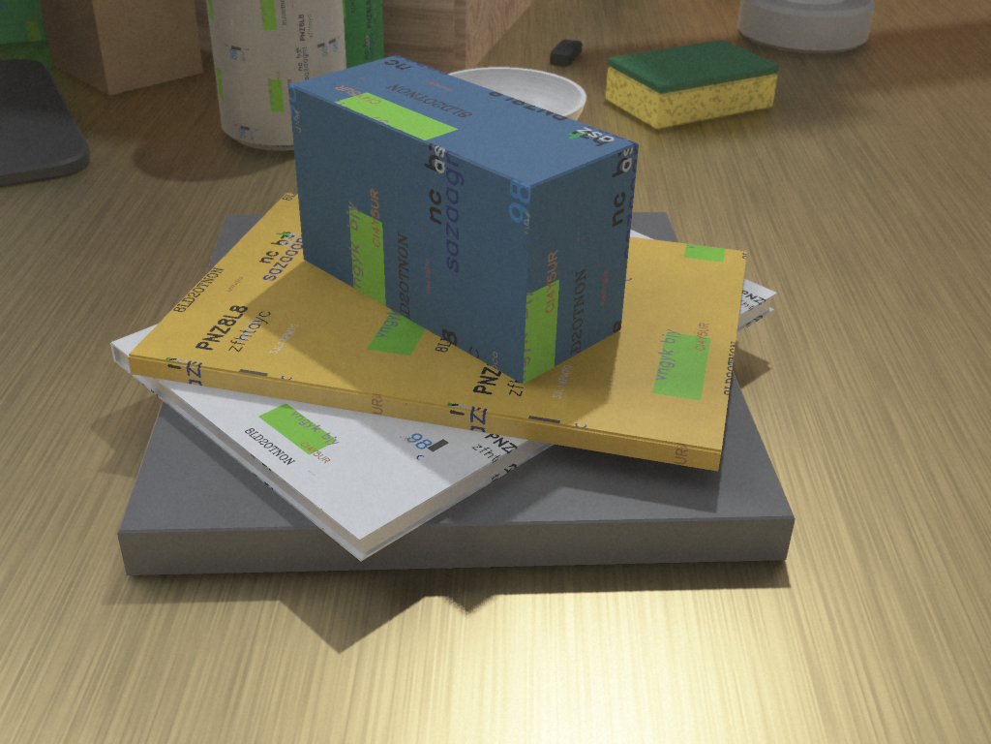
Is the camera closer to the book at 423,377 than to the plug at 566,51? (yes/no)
yes
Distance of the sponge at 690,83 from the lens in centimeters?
76.1
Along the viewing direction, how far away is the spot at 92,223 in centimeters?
63.2
